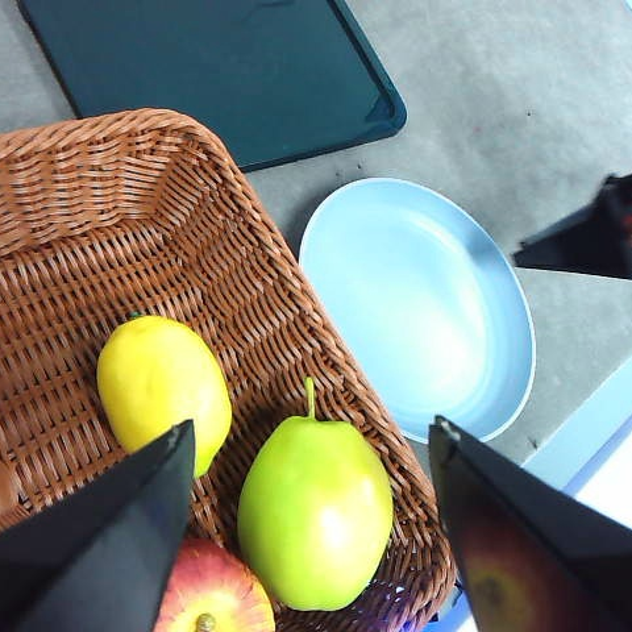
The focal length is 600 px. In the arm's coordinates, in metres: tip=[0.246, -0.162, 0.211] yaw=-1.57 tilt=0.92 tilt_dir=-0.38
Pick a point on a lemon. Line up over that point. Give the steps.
Lemon: at (163, 385)
Spot straight below the gripper: (138, 541)
Offset right in the picture: about -0.008 m, after correcting for the viewing angle (in raw pixels, the point is right of the landing spot)
Offset up in the picture: about 0.058 m
Picture right, in the arm's axes = (cos(yaw), sin(yaw)) = (cos(-1.57), sin(-1.57)) = (0.001, -1.000)
Picture up, in the arm's axes = (-sin(yaw), cos(yaw)) = (1.000, 0.001)
Move = offset right * picture right + offset up * picture up = -0.008 * (0.001, -1.000) + 0.058 * (1.000, 0.001) = (0.058, 0.008) m
Goal = tip + move = (0.246, -0.162) + (0.058, 0.008) = (0.304, -0.154) m
Length of the move = sqrt(0.058^2 + 0.008^2) = 0.059 m
Lined up before the move (within 0.02 m)? 0.059 >= 0.02, so no
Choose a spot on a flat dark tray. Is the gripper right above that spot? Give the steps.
Flat dark tray: at (211, 73)
Spot straight below the gripper: (138, 541)
Offset right in the picture: about 0.009 m
Offset up in the picture: about 0.314 m
Picture right, in the arm's axes = (cos(yaw), sin(yaw)) = (cos(-1.57), sin(-1.57)) = (0.001, -1.000)
Picture up, in the arm's axes = (-sin(yaw), cos(yaw)) = (1.000, 0.001)
Move = offset right * picture right + offset up * picture up = 0.009 * (0.001, -1.000) + 0.314 * (1.000, 0.001) = (0.314, -0.009) m
Goal = tip + move = (0.246, -0.162) + (0.314, -0.009) = (0.560, -0.171) m
Length of the move = sqrt(0.314^2 + (-0.009)^2) = 0.314 m
Lined up (within 0.02 m)? 0.314 >= 0.02, so no
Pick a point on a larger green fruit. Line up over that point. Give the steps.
Larger green fruit: at (315, 514)
Spot straight below the gripper: (138, 541)
Offset right in the picture: about 0.061 m
Offset up in the picture: about 0.006 m
Picture right, in the arm's axes = (cos(yaw), sin(yaw)) = (cos(-1.57), sin(-1.57)) = (0.001, -1.000)
Picture up, in the arm's axes = (-sin(yaw), cos(yaw)) = (1.000, 0.001)
Move = offset right * picture right + offset up * picture up = 0.061 * (0.001, -1.000) + 0.006 * (1.000, 0.001) = (0.006, -0.061) m
Goal = tip + move = (0.246, -0.162) + (0.006, -0.061) = (0.252, -0.223) m
Length of the move = sqrt(0.006^2 + (-0.061)^2) = 0.061 m
Lined up before the move (within 0.02 m)? 0.061 >= 0.02, so no
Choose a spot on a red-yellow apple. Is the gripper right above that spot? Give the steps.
Red-yellow apple: at (211, 593)
Spot straight below the gripper: (138, 541)
Offset right in the picture: about 0.022 m
Offset up in the picture: about -0.025 m
Picture right, in the arm's axes = (cos(yaw), sin(yaw)) = (cos(-1.57), sin(-1.57)) = (0.001, -1.000)
Picture up, in the arm's axes = (-sin(yaw), cos(yaw)) = (1.000, 0.001)
Move = offset right * picture right + offset up * picture up = 0.022 * (0.001, -1.000) + (-0.025) * (1.000, 0.001) = (-0.025, -0.022) m
Goal = tip + move = (0.246, -0.162) + (-0.025, -0.022) = (0.221, -0.184) m
Length of the move = sqrt((-0.025)^2 + (-0.022)^2) = 0.033 m
Lined up (within 0.02 m)? 0.033 >= 0.02, so no
